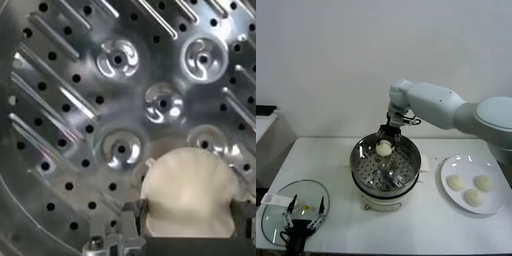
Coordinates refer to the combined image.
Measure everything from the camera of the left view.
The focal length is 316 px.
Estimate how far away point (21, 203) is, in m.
0.24
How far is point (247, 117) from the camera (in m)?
0.28
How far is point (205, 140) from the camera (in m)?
0.28
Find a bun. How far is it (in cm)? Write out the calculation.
Pixel: (188, 192)
Endpoints: (142, 192), (238, 192)
Size in pixels = 238 - 142 = 96 px
Real size ~ 7.3 cm
Distance = focal length * real size / size in pixels = 316 * 7.3 / 96 = 24.0 cm
